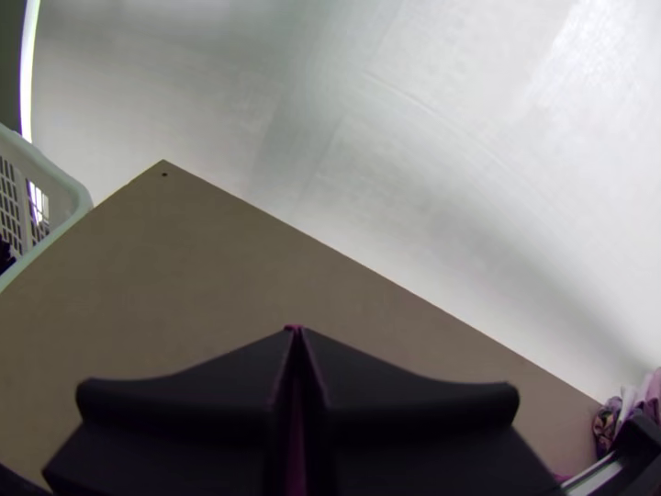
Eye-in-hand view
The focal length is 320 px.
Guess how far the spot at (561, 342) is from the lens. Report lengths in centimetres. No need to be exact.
51 cm
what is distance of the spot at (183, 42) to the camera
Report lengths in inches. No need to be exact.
12 in
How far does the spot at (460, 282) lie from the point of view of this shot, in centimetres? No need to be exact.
48 cm
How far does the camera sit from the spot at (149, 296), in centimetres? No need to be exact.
23 cm
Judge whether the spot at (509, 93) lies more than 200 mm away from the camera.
yes
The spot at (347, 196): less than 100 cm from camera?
yes
